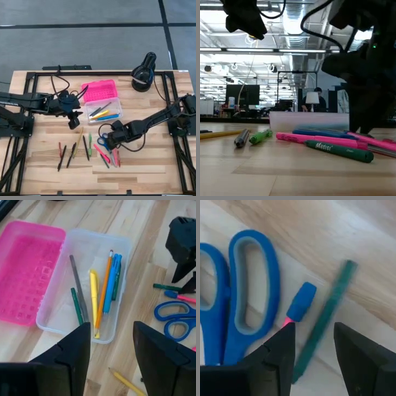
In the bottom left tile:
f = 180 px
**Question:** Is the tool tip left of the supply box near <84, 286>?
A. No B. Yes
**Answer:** A.

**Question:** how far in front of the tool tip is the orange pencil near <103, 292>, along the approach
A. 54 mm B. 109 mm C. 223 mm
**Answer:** C.

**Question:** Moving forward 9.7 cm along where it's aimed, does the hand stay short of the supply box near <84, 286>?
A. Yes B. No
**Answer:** A.

